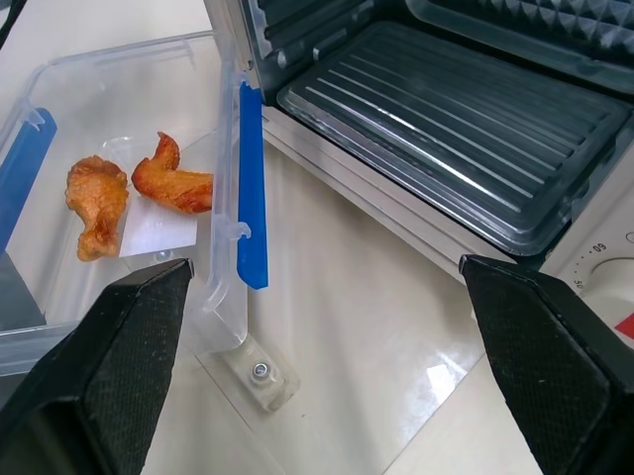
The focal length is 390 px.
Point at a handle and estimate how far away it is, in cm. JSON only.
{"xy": [252, 207], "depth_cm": 18.3}
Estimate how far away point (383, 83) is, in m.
0.297
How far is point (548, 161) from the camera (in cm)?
23.1
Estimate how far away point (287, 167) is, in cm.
31.5
